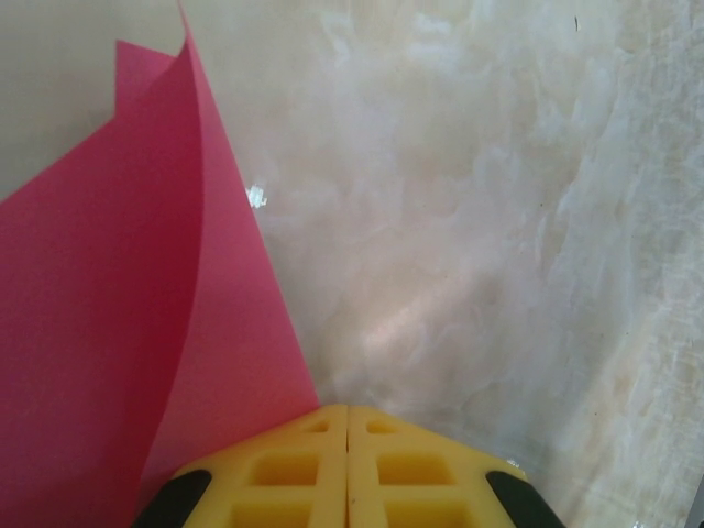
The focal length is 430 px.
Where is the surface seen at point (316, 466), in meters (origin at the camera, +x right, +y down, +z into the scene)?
(-0.005, 0.033, 0.070)

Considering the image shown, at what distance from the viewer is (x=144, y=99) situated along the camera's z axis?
0.065m

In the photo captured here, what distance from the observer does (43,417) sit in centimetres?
6.0

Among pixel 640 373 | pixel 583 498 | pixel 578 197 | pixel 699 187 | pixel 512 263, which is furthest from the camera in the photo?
pixel 699 187

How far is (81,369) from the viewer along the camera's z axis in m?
0.063

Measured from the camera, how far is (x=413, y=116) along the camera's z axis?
4.14 inches

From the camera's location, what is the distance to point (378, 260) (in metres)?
0.101

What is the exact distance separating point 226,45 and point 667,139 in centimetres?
25.0

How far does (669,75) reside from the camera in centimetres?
22.6

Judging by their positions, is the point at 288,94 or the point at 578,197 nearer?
the point at 288,94

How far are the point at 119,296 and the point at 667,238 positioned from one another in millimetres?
277

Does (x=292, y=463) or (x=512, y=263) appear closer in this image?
(x=292, y=463)

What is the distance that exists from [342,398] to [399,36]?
3.32 inches

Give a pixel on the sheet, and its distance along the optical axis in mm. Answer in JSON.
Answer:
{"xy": [132, 286], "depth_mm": 66}

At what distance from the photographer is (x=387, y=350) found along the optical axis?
104 millimetres

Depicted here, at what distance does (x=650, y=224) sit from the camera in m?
0.220

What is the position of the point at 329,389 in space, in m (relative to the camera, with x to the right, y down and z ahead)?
(-0.003, 0.026, 0.094)

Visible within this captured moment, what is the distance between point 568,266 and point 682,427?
212 mm
